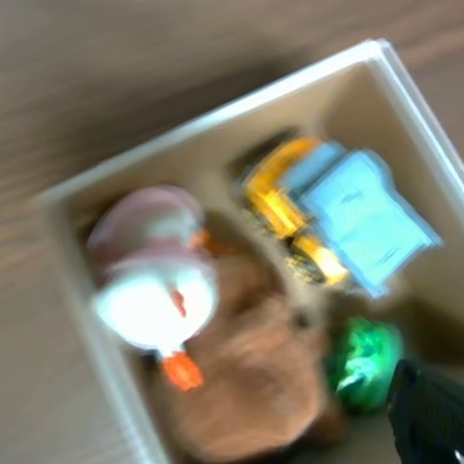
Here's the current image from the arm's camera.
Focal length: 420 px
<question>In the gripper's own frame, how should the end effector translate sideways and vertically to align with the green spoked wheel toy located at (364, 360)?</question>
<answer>11.2cm to the right, 11.1cm down</answer>
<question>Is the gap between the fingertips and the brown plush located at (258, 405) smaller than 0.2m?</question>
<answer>yep</answer>
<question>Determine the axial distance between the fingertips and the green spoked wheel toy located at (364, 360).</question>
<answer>12.5cm</answer>
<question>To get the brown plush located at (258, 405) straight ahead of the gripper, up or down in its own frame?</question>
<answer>down</answer>
